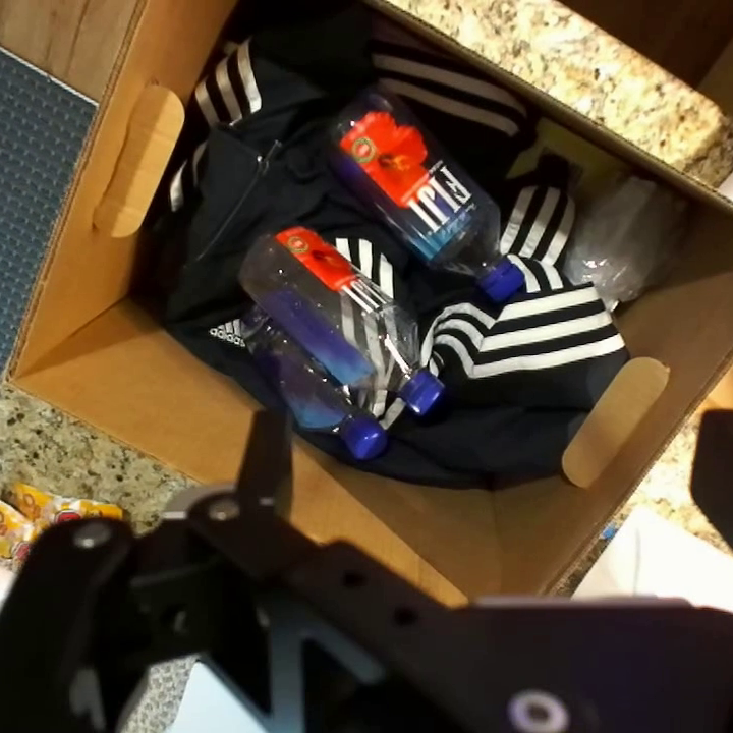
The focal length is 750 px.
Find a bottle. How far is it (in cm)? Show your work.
Position in the image: (397, 169)
Edge pixels: (398, 232), (462, 169)
Apparent size = √((462 − 398)² + (232 − 169)²) = 90 px
Real size ≈ 6.3 cm
Depth = focal length × real size ÷ apparent size = 750 × 6.3 ÷ 90 = 52.5 cm
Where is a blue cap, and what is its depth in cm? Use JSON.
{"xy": [419, 393], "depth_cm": 54.1}
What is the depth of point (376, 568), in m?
0.10
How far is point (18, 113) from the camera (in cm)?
152.3
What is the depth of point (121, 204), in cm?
48.8
